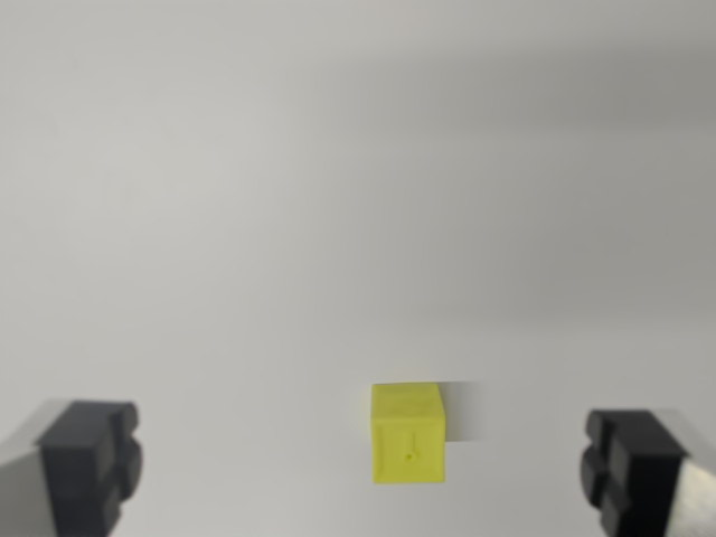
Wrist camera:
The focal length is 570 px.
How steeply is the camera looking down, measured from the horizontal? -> 75 degrees
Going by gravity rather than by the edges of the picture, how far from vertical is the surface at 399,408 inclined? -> 2 degrees
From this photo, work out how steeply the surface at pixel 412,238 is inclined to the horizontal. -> 0 degrees
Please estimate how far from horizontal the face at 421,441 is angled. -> 4 degrees
